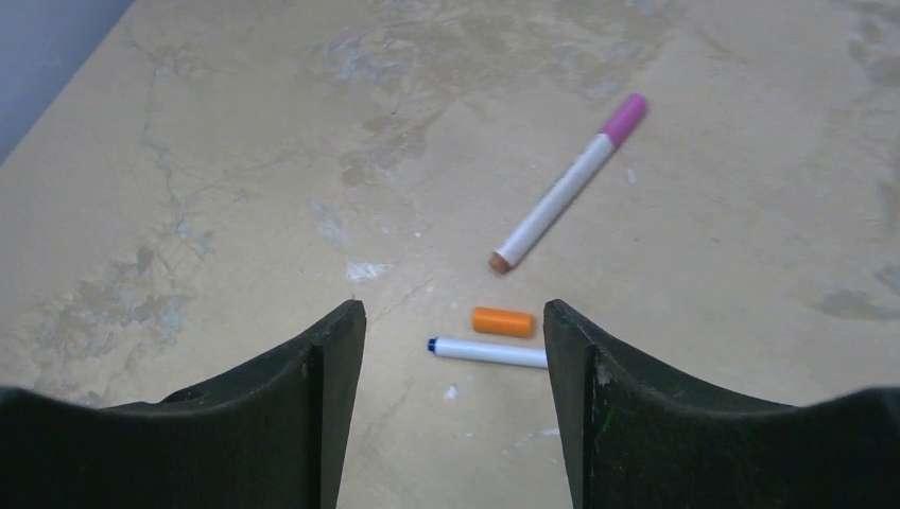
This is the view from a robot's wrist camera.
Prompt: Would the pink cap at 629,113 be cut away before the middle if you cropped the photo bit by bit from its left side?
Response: No

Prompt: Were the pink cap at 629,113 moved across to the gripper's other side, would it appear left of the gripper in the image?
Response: Yes

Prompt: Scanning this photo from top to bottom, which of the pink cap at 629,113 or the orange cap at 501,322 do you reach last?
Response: The orange cap

